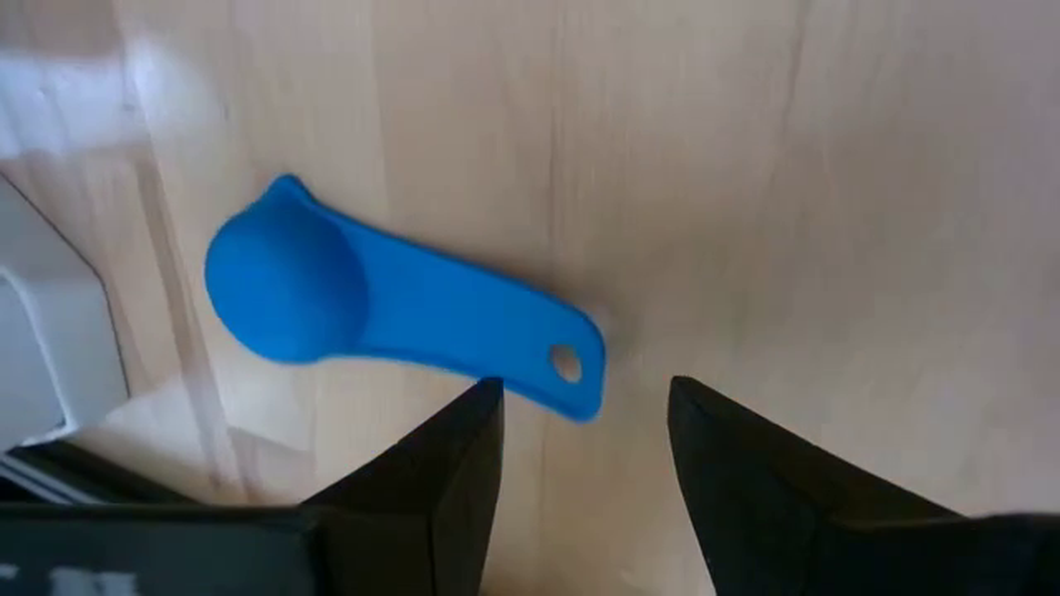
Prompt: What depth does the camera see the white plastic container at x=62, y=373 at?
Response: 215 mm.

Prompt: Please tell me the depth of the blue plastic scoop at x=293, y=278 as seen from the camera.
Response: 143 mm.

